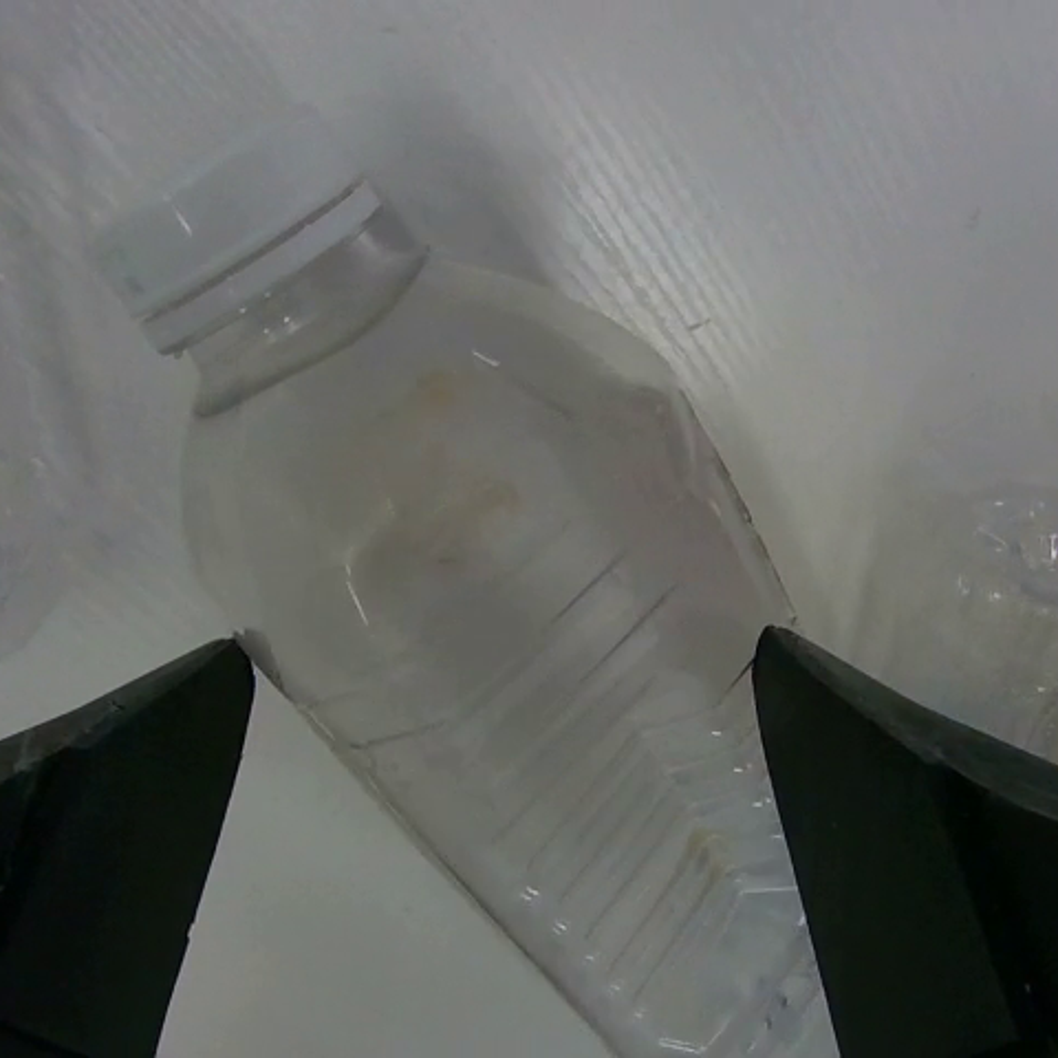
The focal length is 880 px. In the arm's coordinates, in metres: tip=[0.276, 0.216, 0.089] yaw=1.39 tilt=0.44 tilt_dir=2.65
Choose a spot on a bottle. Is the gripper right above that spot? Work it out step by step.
Bottle: pixel (470, 530)
Spot straight below the gripper: (480, 545)
Offset right in the image: about -0.003 m
Offset up in the image: about 0.003 m
Image right, in the arm's axes = (cos(yaw), sin(yaw)) = (cos(1.39), sin(1.39)) = (0.180, 0.984)
Image up, in the arm's axes = (-sin(yaw), cos(yaw)) = (-0.984, 0.180)
Move = offset right * image right + offset up * image up = -0.003 * (0.180, 0.984) + 0.003 * (-0.984, 0.180) = (-0.003, -0.002) m
Goal = tip + move = (0.276, 0.216) + (-0.003, -0.002) = (0.273, 0.214) m
Distance to move = sqrt((-0.003)^2 + (-0.002)^2) = 0.004 m
Lined up (within 0.02 m)? 0.004 < 0.02, so yes
